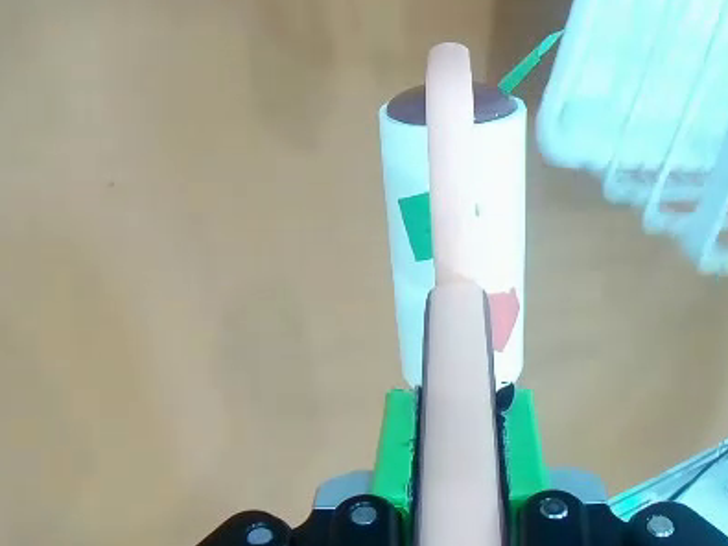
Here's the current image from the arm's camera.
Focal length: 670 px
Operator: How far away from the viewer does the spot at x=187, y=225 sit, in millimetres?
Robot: about 360 mm
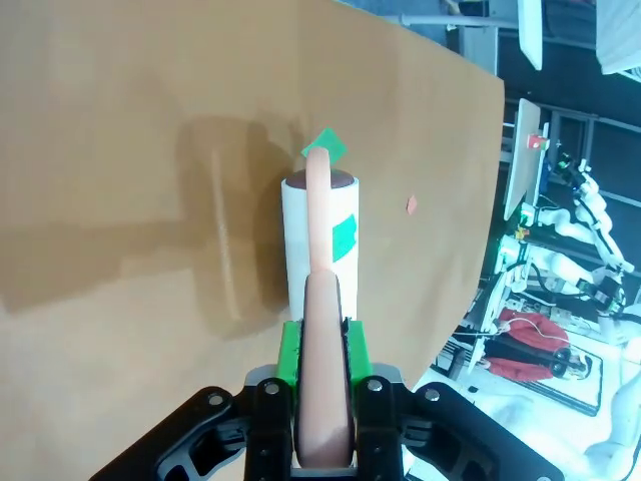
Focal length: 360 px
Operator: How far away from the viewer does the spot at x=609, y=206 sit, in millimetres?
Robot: about 3383 mm
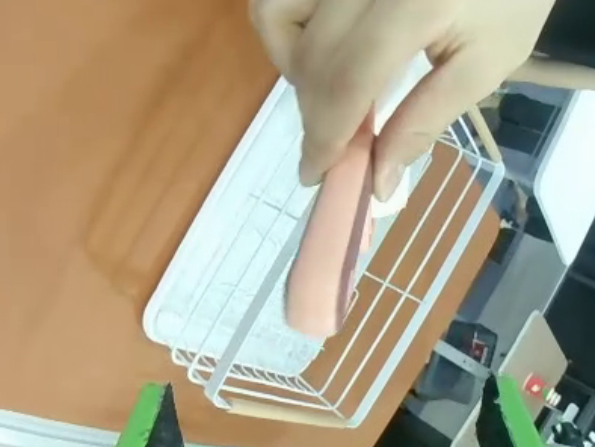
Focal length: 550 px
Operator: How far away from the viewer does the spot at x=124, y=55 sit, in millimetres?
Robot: about 450 mm
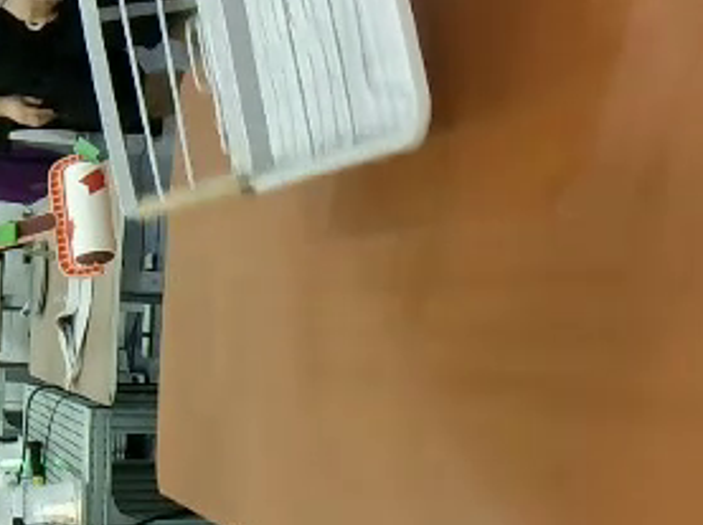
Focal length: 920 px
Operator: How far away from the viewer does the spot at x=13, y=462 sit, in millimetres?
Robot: about 2455 mm
